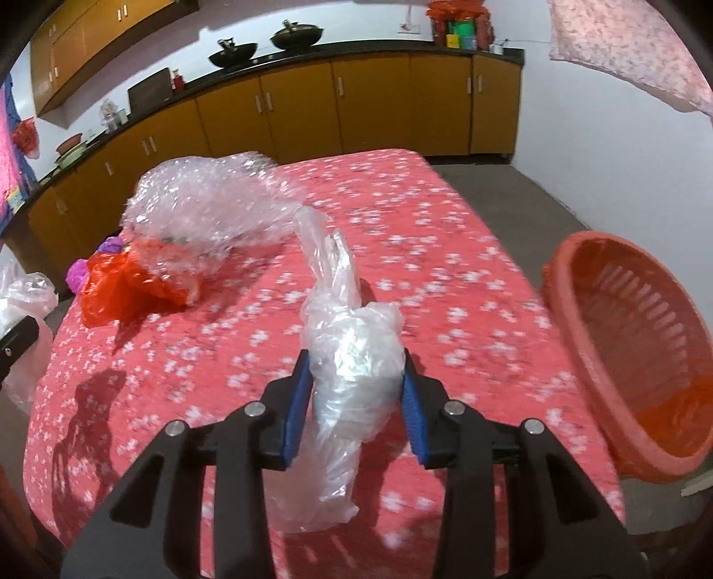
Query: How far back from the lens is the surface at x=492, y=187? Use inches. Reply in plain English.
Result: Somewhere near 51.4in.
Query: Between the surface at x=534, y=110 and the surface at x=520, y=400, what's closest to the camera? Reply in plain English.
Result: It's the surface at x=520, y=400.
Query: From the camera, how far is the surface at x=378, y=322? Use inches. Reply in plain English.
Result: Roughly 4.3in.
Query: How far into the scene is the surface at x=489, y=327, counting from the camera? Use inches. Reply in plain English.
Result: 6.2in.
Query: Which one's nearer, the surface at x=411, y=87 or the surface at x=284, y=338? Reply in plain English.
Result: It looks like the surface at x=284, y=338 is nearer.
